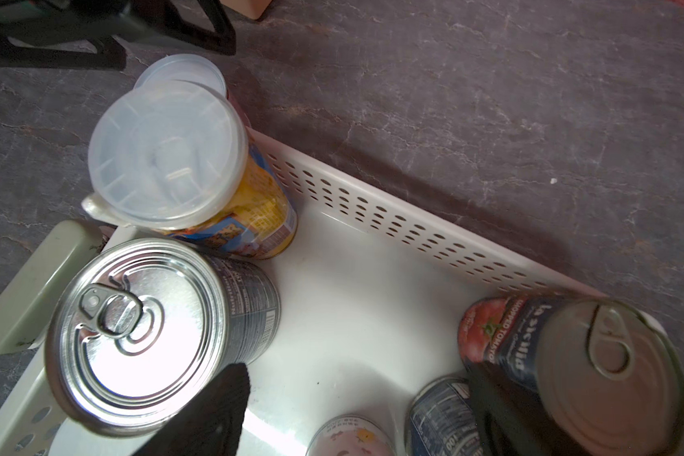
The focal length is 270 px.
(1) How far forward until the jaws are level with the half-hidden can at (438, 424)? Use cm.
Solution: 4cm
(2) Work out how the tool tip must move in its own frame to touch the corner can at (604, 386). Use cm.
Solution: right by 12cm / down by 4cm / forward by 3cm
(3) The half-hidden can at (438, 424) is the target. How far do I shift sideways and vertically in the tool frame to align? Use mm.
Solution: right by 52mm / down by 95mm
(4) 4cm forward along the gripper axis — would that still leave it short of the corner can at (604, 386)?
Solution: nope
